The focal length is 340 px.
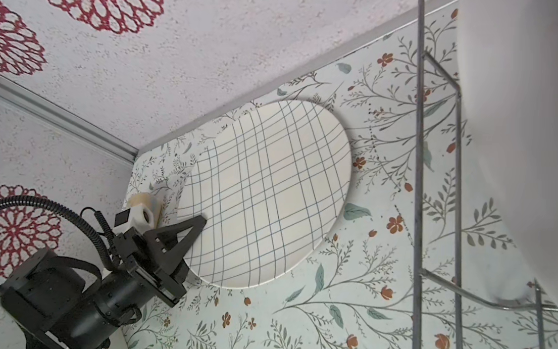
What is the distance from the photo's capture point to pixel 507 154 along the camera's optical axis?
13.4cm

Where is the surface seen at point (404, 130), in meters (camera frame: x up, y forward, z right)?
(0.044, 0.375, 0.135)

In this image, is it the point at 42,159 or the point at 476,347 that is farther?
the point at 42,159

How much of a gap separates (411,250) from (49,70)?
0.686 m

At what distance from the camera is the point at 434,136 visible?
358mm

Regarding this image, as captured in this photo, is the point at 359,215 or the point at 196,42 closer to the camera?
the point at 359,215

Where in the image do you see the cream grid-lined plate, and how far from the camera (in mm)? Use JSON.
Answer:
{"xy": [266, 190], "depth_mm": 468}

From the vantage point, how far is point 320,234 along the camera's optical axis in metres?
0.386

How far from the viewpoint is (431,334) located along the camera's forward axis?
284mm

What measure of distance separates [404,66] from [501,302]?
25.4 centimetres

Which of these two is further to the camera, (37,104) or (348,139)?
(37,104)

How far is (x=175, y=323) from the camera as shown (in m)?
0.486

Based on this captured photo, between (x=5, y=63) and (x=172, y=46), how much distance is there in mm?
348

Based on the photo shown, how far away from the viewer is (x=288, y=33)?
0.518 meters

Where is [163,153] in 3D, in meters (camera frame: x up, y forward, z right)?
(0.041, 0.717, -0.247)

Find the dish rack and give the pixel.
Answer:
(419,155)

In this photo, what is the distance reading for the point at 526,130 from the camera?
0.136 m

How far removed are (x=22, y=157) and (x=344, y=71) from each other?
26.24 inches

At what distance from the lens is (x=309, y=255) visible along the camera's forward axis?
386mm
